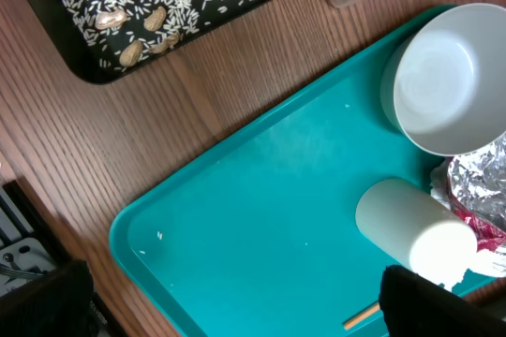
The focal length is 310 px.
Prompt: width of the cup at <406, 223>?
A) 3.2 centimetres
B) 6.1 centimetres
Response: B) 6.1 centimetres

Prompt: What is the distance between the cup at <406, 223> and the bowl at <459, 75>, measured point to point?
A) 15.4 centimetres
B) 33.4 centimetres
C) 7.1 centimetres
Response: A) 15.4 centimetres

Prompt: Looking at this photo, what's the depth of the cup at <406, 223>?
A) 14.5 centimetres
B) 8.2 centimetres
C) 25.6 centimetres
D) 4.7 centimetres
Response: C) 25.6 centimetres

